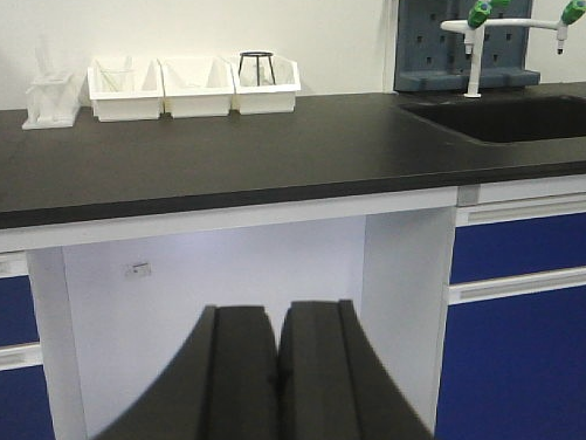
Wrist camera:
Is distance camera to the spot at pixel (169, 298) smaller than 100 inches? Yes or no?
yes
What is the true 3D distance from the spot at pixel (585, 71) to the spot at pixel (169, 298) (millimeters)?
approx. 1425 millimeters
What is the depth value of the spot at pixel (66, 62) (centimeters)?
approx. 137.7 centimeters
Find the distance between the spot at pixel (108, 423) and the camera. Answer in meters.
approx. 1.315 meters
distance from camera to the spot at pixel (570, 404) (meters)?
approx. 1.208 meters
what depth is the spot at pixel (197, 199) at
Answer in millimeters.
approx. 806 millimeters
